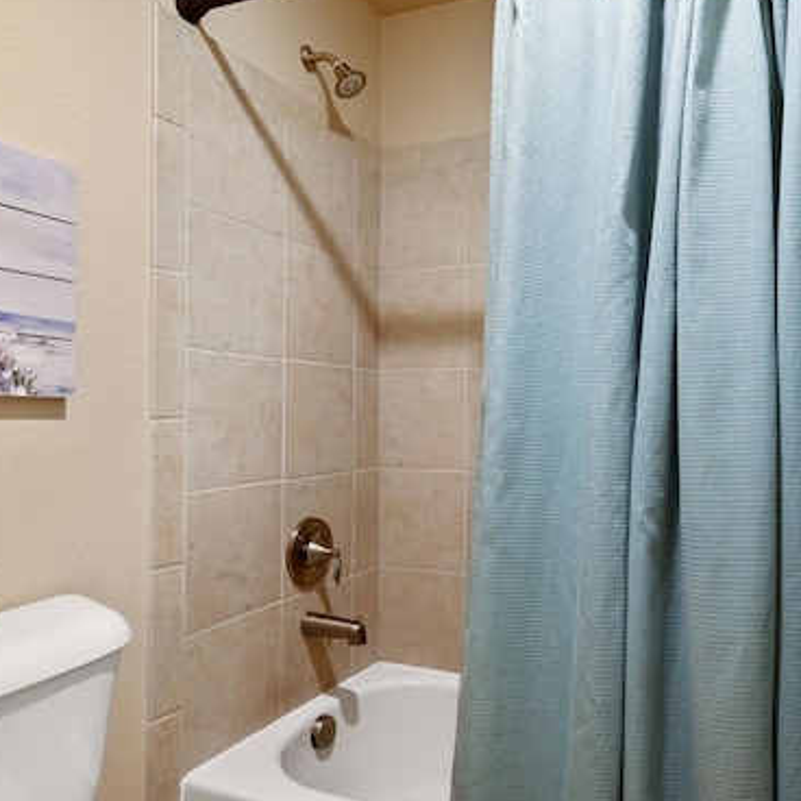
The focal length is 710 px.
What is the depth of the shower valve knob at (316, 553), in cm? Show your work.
Edges: (310, 516), (310, 591)
Physical size ≈ 17.6 cm
Size in pixels = 591 − 516 = 75 px
Depth = focal length × physical size ÷ size in pixels = 710 × 17.6 ÷ 75 = 166.6 cm
